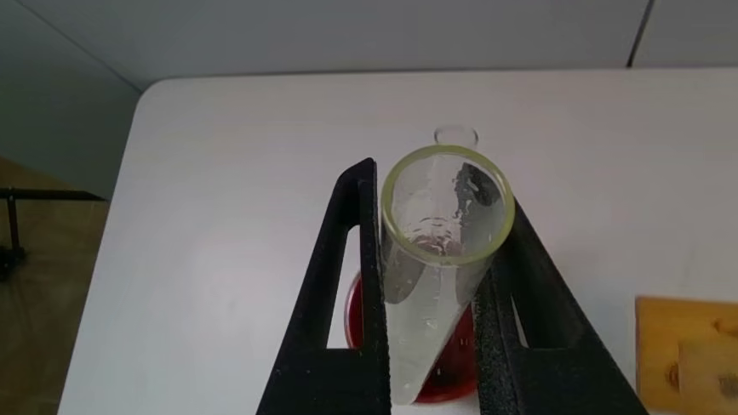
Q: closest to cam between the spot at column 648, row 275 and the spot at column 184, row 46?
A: spot at column 648, row 275
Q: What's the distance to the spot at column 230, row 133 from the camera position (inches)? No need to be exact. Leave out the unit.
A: 18
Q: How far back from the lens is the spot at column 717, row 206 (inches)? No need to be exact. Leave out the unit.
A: 13
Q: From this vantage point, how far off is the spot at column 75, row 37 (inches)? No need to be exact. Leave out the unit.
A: 17
